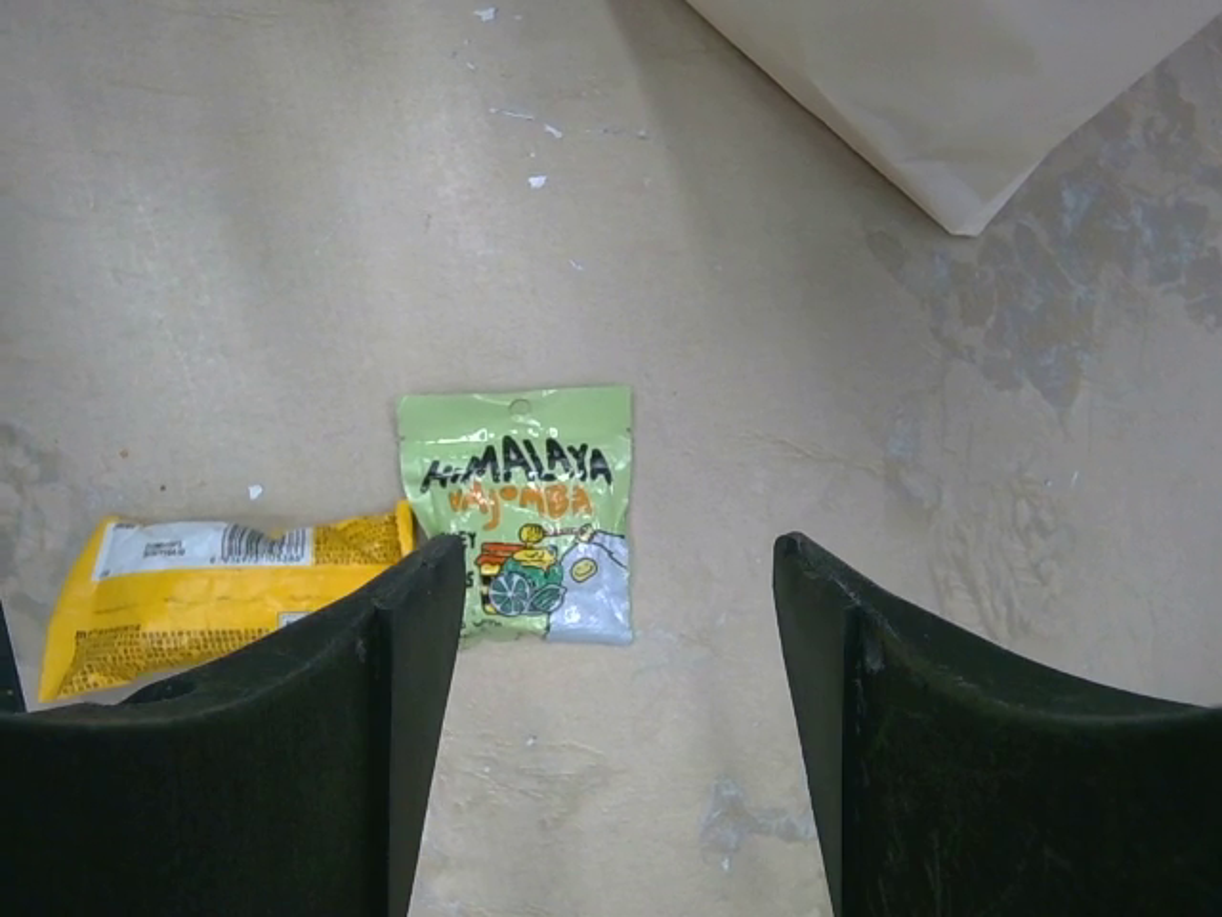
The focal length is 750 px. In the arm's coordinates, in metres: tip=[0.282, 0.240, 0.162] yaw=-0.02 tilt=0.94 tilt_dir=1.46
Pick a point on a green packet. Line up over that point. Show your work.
Green packet: at (520, 472)
Going straight down, the gripper lands at: (578, 525)
Error right in the picture ≈ -0.022 m
Error up in the picture ≈ 0.021 m
Picture right, in the arm's axes = (cos(yaw), sin(yaw)) = (cos(-0.02), sin(-0.02)) = (1.000, -0.020)
Picture up, in the arm's axes = (-sin(yaw), cos(yaw)) = (0.020, 1.000)
Move = error right · picture right + error up · picture up = -0.022 · (1.000, -0.020) + 0.021 · (0.020, 1.000) = (-0.022, 0.021) m
Goal = tip + move = (0.282, 0.240) + (-0.022, 0.021) = (0.260, 0.261) m
Length of the move = √((-0.022)² + 0.021²) = 0.030 m
Lined up already (within 0.02 m)? 0.030 ≥ 0.02, so no
